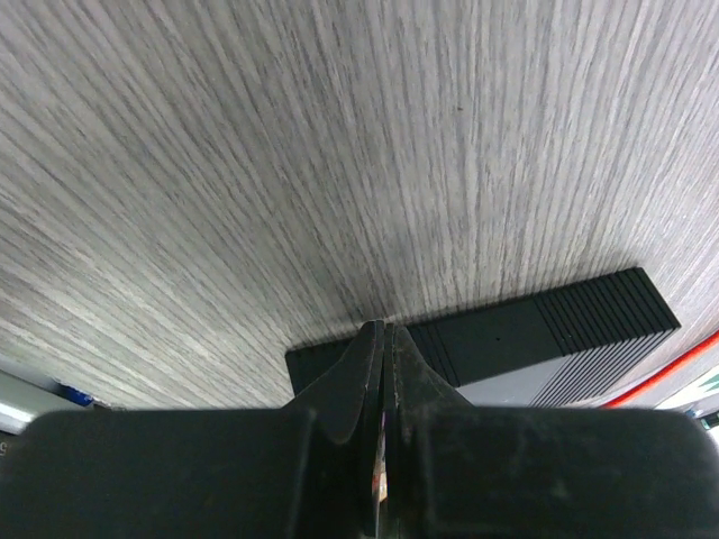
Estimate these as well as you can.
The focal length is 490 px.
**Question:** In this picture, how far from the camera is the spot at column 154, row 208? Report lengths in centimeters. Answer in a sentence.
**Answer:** Relative to the camera, the spot at column 154, row 208 sits at a depth of 9.6 cm.

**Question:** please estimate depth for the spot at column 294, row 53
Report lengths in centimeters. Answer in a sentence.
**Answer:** The distance between the lens and the spot at column 294, row 53 is 7.9 cm.

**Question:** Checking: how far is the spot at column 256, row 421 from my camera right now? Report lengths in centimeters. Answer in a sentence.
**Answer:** From where the picture was taken, the spot at column 256, row 421 is about 3.4 cm away.

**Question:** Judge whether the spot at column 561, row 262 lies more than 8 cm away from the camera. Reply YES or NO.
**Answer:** YES

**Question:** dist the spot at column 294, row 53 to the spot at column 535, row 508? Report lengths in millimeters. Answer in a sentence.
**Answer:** The actual distance between the spot at column 294, row 53 and the spot at column 535, row 508 is close to 73 mm.

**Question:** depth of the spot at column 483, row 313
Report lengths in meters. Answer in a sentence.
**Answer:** The spot at column 483, row 313 sits 0.168 m from the camera.

